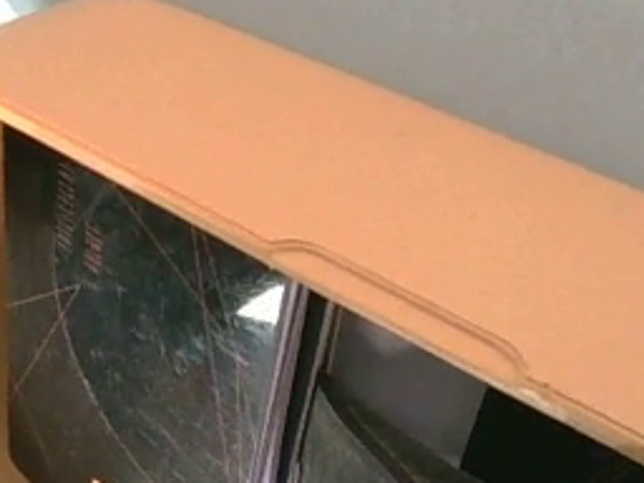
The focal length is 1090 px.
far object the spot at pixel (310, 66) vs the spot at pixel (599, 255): The spot at pixel (310, 66).
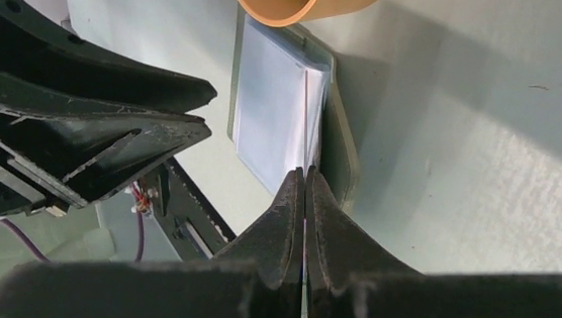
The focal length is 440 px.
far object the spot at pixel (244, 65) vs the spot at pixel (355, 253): The spot at pixel (244, 65).
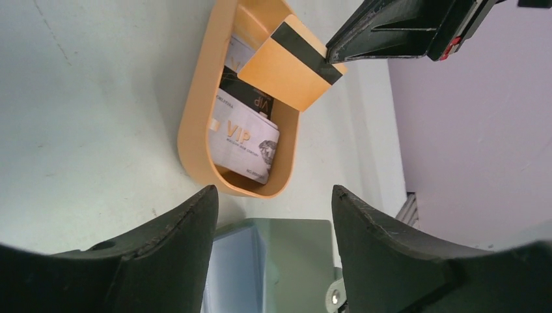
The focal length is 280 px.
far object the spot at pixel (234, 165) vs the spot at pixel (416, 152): The spot at pixel (416, 152).
